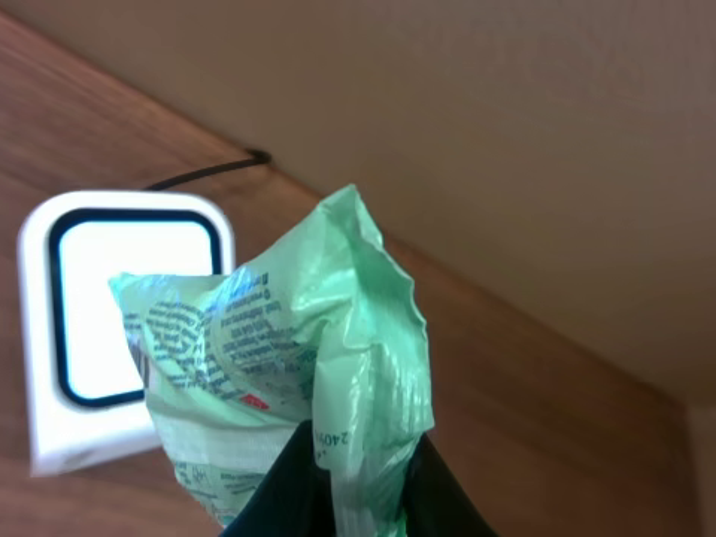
Range to the spot at (121,182)?

around 30.2 cm

What's the camera's distance to the spot at (607,476)?

around 51.1 cm

how far away is the spot at (194,178) from the camera in this shot

around 33.0 cm

